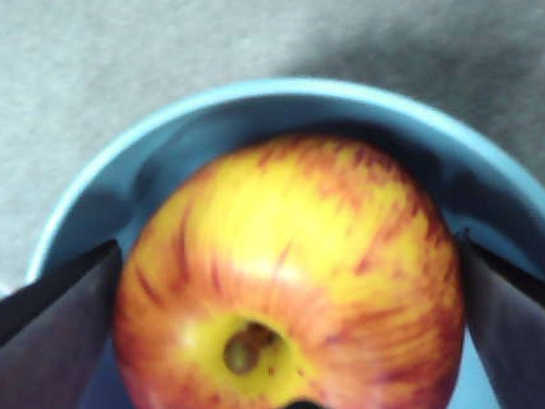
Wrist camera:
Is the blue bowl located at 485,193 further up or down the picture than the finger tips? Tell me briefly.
In the picture, the blue bowl located at 485,193 appears further up.
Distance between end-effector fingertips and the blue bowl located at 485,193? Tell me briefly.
Estimated at 1.8 inches.
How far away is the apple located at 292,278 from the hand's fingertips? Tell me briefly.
Around 1.4 inches to the apple located at 292,278.
